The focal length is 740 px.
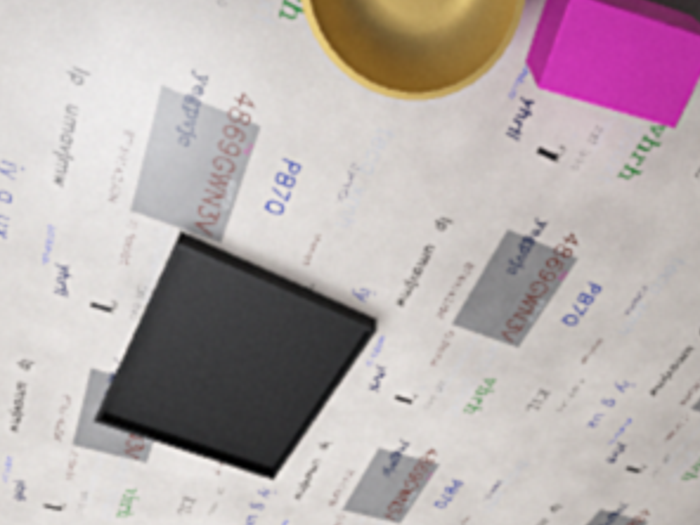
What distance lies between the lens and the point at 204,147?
13.61 inches

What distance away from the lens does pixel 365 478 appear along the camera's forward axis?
1.493 ft

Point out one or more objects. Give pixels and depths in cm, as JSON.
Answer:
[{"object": "tray", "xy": [232, 360], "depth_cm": 40.4}, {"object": "box", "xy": [618, 50], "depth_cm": 27.7}]

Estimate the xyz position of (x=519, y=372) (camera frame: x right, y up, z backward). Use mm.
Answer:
(97, -62, -405)

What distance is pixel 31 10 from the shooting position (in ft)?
1.053

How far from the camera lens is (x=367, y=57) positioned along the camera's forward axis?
306 mm

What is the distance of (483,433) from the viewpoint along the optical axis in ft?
1.416

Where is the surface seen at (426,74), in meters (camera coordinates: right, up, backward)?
(0.033, 0.074, -0.307)

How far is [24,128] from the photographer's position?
34.6 cm

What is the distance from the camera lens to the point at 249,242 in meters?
0.369

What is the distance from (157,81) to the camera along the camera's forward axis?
1.089 feet

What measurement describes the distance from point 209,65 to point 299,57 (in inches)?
1.44
